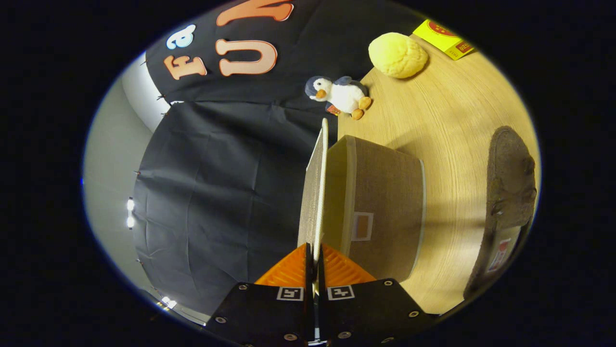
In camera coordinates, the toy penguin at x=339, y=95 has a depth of 0.438 m.
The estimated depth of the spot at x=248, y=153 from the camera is 0.883 m.
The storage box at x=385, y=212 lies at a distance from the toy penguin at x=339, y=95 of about 0.441 m.
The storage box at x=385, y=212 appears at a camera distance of 0.187 m.
